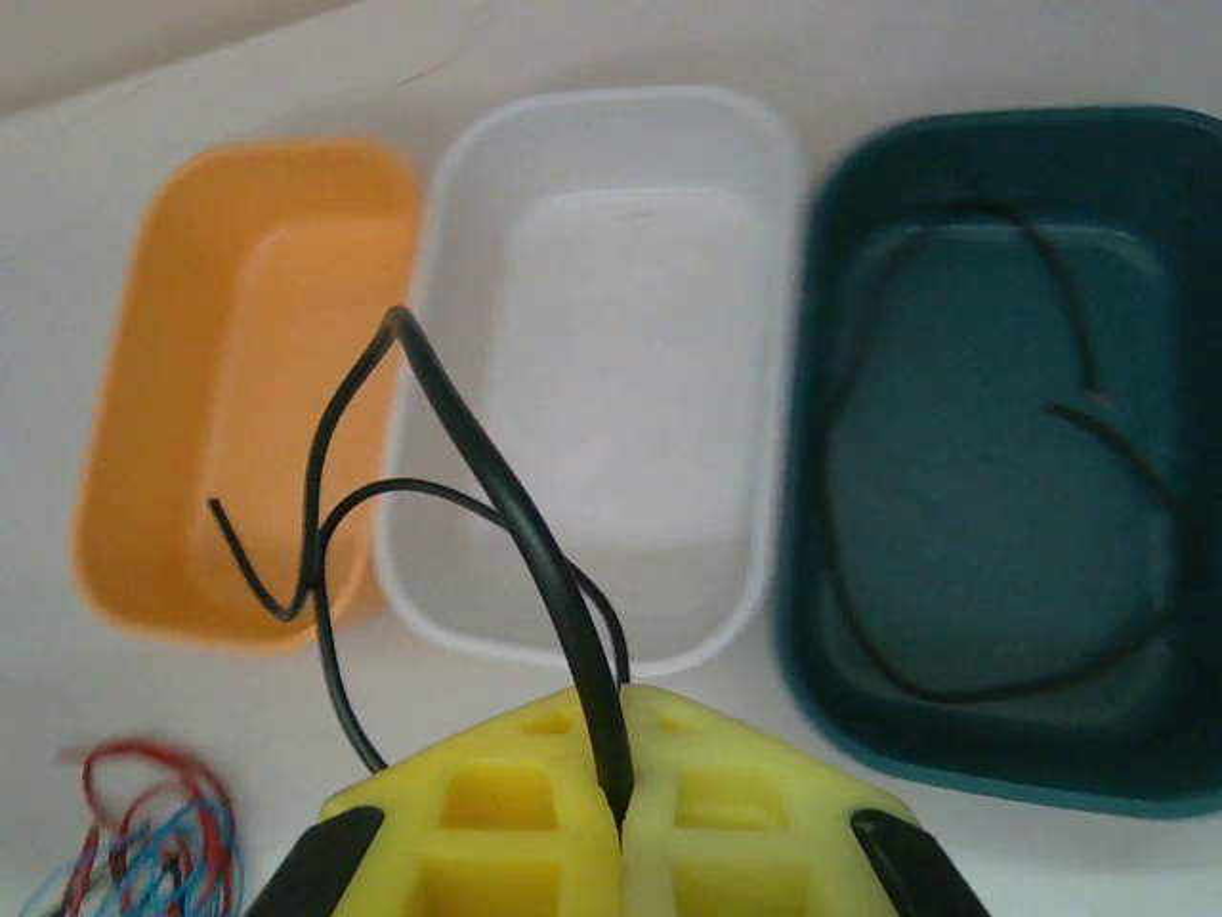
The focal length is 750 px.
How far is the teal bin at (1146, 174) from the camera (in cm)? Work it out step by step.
Real span: about 24.3 cm
Edges: (998, 113), (998, 795)
Apparent span = 795 - 113 = 682 px
Distance from the camera = focal length * real span / apparent span = 750 * 24.3 / 682 = 26.7 cm
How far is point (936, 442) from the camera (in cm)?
32.4
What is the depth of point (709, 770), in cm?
7.1
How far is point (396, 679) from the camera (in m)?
0.37
